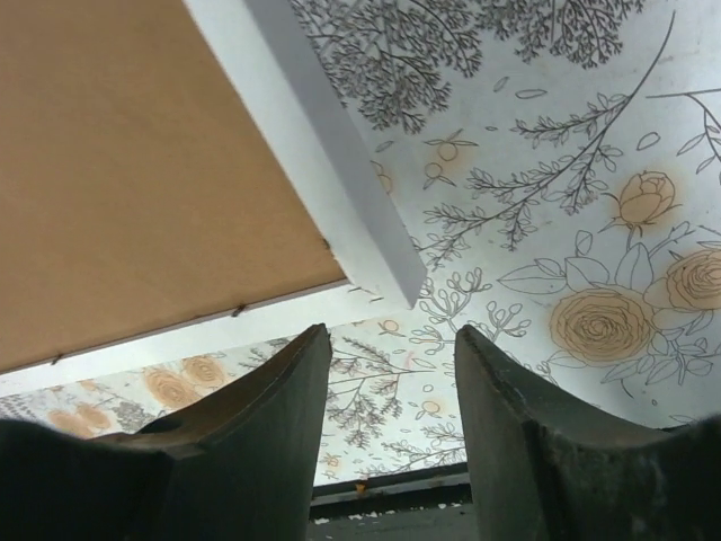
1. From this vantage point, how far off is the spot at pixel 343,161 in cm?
Its depth is about 16.6 centimetres.
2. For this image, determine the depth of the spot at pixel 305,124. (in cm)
That's 15.3 centimetres.
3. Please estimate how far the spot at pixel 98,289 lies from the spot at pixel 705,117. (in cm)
I get 25.7 centimetres.
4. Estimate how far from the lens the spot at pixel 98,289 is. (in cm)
Around 24.3 centimetres.
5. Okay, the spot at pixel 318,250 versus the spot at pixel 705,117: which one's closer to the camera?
The spot at pixel 705,117, I think.
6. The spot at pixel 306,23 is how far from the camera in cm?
The camera is 16.0 centimetres from the spot at pixel 306,23.
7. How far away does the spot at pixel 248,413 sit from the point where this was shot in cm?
8.3 centimetres, roughly.
